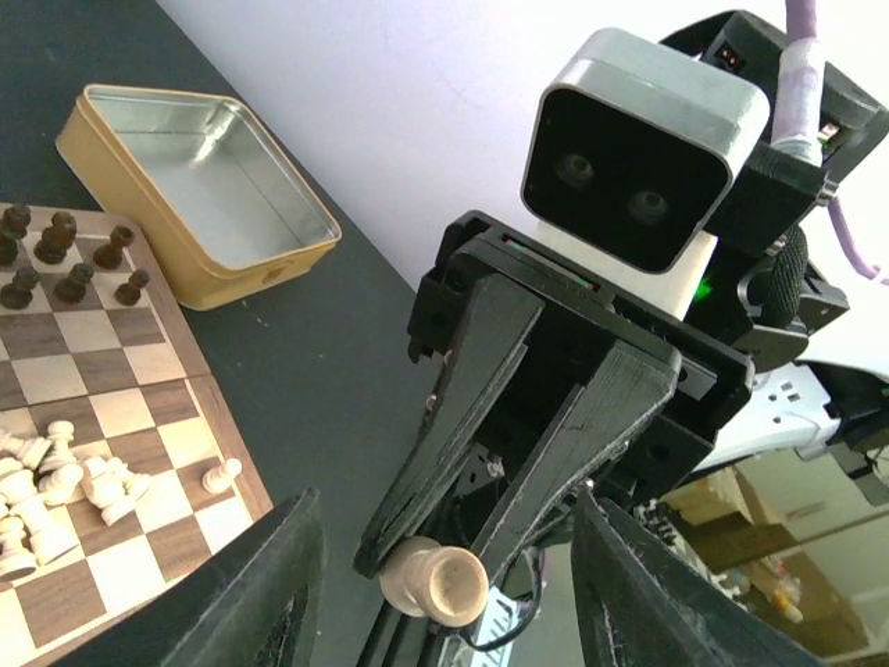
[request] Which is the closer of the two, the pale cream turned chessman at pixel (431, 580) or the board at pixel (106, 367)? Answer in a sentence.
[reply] The nearer one is the pale cream turned chessman.
